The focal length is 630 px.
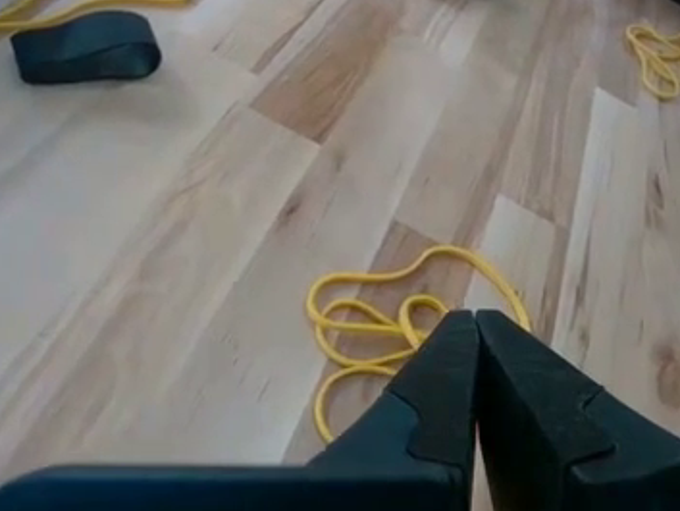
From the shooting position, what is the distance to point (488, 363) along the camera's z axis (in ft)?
0.275

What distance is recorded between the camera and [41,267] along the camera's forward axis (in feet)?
0.737

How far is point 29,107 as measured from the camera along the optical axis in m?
0.258

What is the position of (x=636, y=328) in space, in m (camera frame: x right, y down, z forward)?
(0.145, 0.036, 0.290)

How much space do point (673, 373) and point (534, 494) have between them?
256 mm

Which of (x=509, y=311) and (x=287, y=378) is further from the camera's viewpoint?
(x=509, y=311)

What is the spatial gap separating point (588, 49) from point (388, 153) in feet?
0.714

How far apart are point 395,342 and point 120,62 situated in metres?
0.162

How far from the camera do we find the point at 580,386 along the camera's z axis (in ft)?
0.237

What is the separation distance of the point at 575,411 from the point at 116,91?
0.838 ft

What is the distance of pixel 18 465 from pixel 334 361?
0.101m

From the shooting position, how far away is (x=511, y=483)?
77 millimetres

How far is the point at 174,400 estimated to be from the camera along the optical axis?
0.700 feet

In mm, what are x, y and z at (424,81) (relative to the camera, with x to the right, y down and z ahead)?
(48, -97, 344)

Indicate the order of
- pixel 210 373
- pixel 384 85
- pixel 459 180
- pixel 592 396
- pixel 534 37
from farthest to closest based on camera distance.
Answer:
pixel 534 37, pixel 384 85, pixel 459 180, pixel 210 373, pixel 592 396

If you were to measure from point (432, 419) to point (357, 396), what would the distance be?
16.9cm

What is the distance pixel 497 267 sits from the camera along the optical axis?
0.285 m

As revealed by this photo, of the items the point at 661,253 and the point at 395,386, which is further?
the point at 661,253

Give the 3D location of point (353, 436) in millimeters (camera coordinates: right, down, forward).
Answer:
(2, 18, 64)

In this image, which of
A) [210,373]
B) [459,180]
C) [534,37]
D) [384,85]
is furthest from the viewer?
[534,37]

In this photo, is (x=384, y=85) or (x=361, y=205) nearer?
(x=361, y=205)

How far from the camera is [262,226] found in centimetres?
26.0

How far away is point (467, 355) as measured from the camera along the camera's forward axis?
0.275ft
